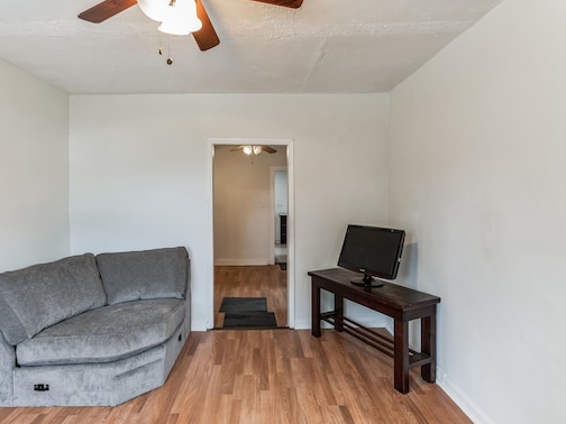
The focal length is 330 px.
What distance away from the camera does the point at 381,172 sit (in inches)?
141

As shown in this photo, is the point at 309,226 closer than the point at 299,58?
No

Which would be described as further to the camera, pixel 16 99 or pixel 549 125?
pixel 16 99

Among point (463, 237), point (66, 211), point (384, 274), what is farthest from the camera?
point (66, 211)

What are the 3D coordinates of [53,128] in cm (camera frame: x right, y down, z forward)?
(-218, -79, 303)

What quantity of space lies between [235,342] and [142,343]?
1.10 m

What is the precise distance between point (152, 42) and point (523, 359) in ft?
9.37

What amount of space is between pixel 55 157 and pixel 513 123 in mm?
3613

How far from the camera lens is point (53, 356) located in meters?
2.12

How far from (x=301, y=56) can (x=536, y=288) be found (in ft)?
6.71

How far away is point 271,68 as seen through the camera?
8.91 ft

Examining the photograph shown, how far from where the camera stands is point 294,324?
3.53m

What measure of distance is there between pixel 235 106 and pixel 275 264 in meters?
3.89

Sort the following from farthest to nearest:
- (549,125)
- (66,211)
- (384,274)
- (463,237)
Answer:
(66,211) → (384,274) → (463,237) → (549,125)

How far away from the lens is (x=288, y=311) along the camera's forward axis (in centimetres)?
365

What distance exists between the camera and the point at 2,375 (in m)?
2.10

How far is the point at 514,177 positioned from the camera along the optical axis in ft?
5.96

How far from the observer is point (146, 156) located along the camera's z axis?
11.0 ft

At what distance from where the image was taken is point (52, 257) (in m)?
3.03

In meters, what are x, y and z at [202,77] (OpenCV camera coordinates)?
(-0.72, -1.19, 2.89)

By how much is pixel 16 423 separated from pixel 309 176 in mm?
2958

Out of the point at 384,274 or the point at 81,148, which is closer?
the point at 384,274

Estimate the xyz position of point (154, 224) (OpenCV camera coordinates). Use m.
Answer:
(-1.34, 0.13, 3.38)
